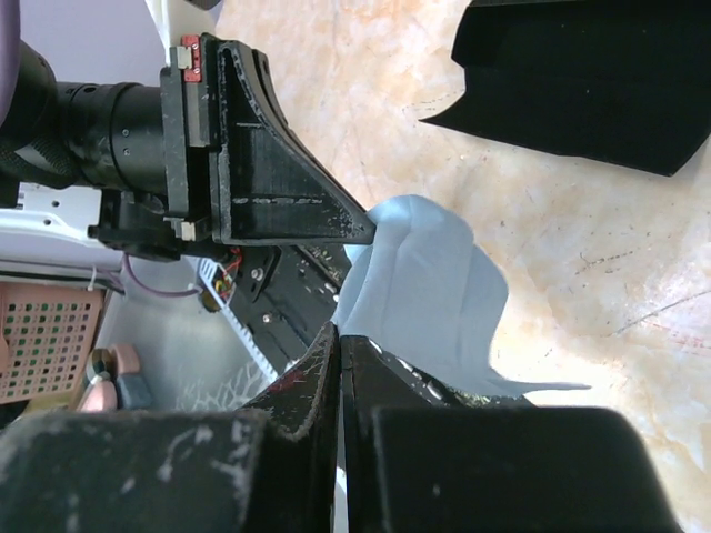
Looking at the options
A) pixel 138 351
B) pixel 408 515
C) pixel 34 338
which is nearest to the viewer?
pixel 408 515

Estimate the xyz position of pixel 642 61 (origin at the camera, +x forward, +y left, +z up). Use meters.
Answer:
(0.243, -0.162, 0.118)

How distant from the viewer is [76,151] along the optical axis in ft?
0.72

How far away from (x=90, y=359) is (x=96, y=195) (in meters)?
0.36

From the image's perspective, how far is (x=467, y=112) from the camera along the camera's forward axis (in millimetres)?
310

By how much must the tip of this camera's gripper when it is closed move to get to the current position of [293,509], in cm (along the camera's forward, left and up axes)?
(-10.3, 0.3, -0.5)

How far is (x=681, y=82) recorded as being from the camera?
0.746 ft

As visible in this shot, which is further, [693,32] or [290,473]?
[693,32]

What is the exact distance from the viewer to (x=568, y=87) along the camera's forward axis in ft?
0.87

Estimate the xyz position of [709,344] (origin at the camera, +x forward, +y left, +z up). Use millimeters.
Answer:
(216, -178, -38)

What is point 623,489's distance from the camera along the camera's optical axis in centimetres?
3.1

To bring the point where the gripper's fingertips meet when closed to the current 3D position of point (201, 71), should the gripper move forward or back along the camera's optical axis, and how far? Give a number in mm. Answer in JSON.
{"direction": "forward", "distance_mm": 48}

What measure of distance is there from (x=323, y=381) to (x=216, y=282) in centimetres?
48.3

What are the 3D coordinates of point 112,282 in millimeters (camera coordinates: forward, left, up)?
(770, 432, -22)

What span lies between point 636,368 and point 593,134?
0.13m

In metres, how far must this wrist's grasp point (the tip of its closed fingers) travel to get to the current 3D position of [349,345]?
0.03

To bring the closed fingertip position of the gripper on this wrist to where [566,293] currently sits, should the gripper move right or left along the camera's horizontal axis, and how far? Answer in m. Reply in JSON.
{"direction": "right", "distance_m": 0.133}

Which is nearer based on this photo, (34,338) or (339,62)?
(339,62)

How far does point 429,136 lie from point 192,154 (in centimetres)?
20.1

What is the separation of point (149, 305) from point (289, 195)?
545mm

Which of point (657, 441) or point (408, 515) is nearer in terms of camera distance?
point (408, 515)

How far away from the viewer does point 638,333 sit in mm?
237

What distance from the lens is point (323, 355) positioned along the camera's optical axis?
0.356ft

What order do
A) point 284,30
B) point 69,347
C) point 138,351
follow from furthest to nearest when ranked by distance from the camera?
point 69,347, point 138,351, point 284,30

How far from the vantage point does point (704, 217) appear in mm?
222

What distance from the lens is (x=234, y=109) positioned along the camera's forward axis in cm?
21.6

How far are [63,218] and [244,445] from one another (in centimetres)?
45.1
